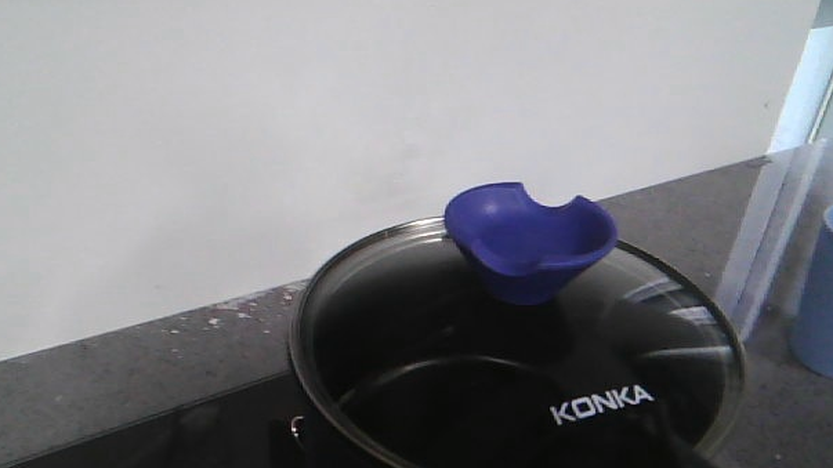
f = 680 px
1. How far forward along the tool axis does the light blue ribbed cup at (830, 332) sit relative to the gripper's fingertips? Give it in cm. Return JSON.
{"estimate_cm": 32.3}
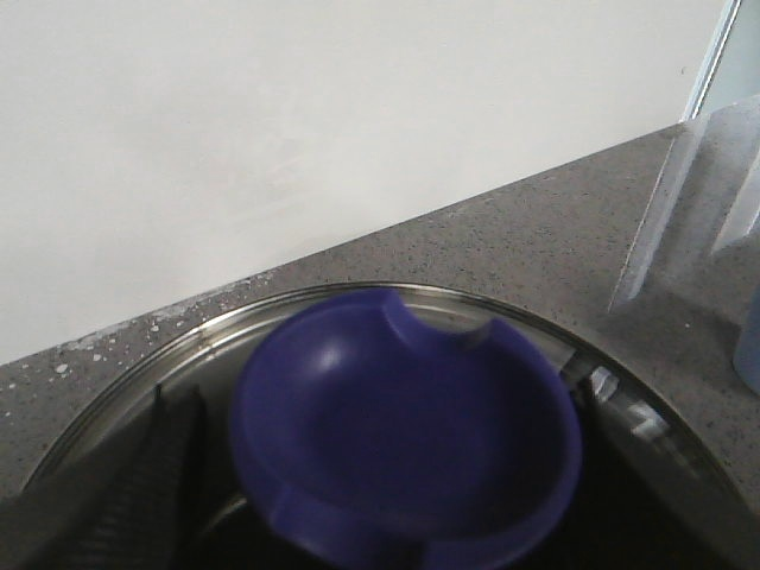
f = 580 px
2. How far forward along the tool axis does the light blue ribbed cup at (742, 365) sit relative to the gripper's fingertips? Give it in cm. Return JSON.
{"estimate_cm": 23.1}
